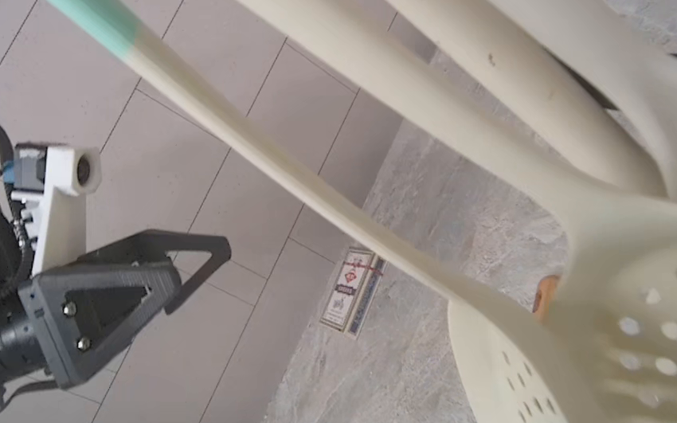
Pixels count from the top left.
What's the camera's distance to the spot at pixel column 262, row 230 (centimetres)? 73.3 cm
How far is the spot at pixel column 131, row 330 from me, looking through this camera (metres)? 0.350 m
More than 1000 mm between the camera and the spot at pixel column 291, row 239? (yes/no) no
